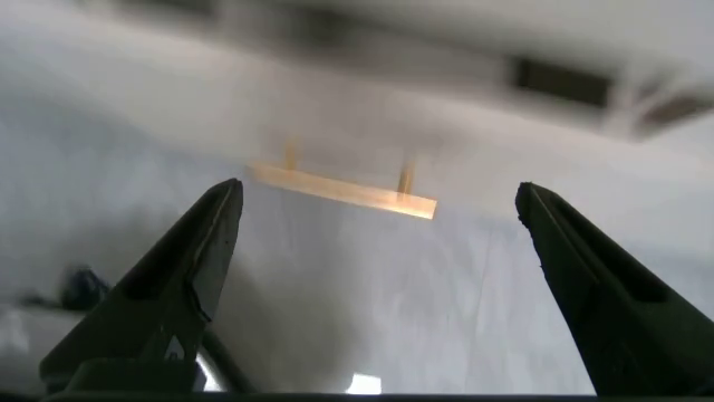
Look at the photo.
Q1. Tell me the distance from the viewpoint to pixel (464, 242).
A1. 0.657 metres

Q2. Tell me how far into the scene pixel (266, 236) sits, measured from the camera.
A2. 0.672 metres

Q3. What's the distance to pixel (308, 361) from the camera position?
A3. 0.682 metres

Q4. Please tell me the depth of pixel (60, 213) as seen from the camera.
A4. 0.662 metres

